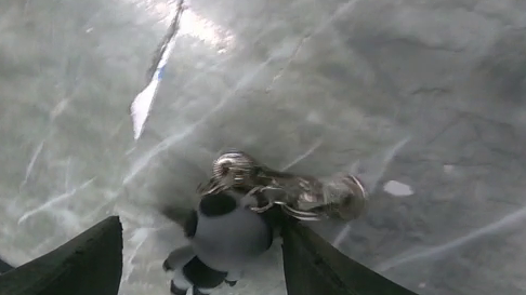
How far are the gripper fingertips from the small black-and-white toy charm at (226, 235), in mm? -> The fingertips are 13 mm from the small black-and-white toy charm at (226, 235).
